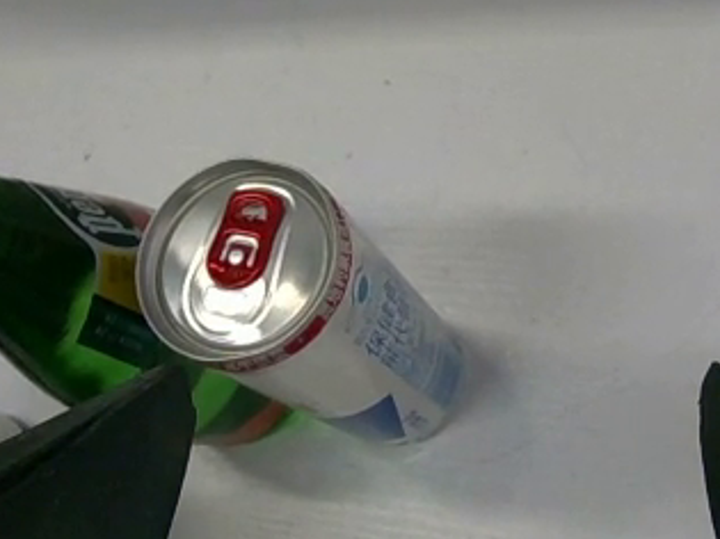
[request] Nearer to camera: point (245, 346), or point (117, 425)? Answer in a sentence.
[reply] Point (117, 425) is nearer.
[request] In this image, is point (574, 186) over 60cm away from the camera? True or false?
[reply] False
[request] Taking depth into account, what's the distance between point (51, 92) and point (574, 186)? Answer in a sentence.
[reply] I'd say 24.8cm.
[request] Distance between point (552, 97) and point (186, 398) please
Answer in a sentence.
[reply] I get 24.0cm.
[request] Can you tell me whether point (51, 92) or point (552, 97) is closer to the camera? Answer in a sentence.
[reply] Point (552, 97) is closest.
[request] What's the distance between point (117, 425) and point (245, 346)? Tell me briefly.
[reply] Somewhere around 8.4cm.
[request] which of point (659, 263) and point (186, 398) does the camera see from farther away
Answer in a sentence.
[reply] That's point (659, 263).
